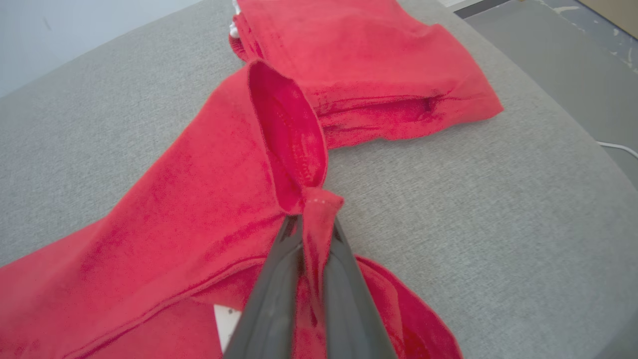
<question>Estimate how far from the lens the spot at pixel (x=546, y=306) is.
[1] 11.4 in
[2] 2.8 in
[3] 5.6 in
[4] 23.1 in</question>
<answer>3</answer>
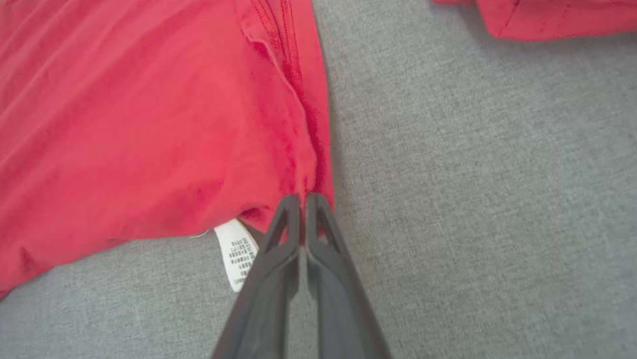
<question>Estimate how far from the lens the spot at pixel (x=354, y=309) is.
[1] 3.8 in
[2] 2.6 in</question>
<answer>2</answer>
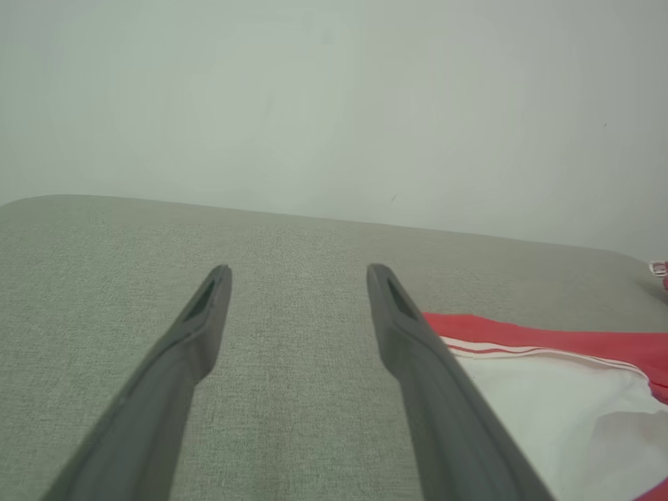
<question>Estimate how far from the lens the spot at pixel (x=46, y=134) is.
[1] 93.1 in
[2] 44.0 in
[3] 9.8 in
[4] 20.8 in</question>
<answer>4</answer>
